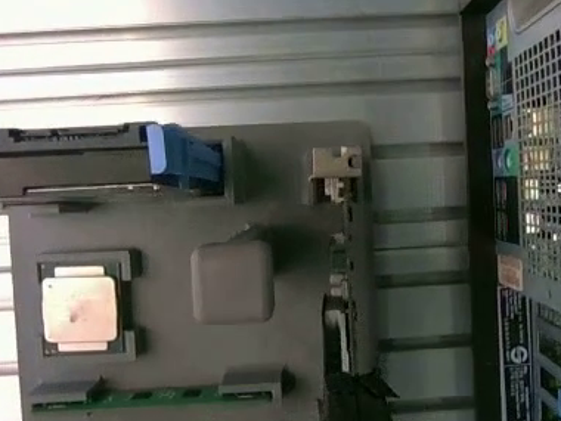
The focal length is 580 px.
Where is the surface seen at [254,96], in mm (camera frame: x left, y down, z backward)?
(15, -69, -358)

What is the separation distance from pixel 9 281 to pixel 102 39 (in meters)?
0.158

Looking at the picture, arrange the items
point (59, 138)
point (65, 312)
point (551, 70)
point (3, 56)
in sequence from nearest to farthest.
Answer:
point (59, 138) → point (551, 70) → point (65, 312) → point (3, 56)

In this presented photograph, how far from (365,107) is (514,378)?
7.38 inches

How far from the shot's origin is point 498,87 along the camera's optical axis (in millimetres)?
316

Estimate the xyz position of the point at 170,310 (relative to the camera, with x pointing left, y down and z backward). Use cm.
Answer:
(6.5, 6.0, -35.5)

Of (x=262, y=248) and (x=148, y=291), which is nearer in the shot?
(x=262, y=248)

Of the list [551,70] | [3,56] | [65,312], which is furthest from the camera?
[3,56]

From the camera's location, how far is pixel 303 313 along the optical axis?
353 mm

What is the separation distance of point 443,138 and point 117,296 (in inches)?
8.48

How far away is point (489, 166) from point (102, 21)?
0.249 meters

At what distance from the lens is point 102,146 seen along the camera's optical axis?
0.205 metres

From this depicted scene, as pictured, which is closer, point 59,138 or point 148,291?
point 59,138

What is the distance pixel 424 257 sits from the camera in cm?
35.5

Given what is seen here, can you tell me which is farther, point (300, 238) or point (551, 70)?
point (300, 238)

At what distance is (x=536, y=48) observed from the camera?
266 mm

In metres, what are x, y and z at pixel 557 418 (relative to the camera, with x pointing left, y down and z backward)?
(-0.150, 0.113, -0.301)

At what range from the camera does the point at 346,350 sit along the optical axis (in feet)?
0.908

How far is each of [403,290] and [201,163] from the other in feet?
0.528

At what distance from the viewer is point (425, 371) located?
0.356m

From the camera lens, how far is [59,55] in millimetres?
364

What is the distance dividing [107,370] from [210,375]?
0.203 feet

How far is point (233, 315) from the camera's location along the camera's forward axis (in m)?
0.214
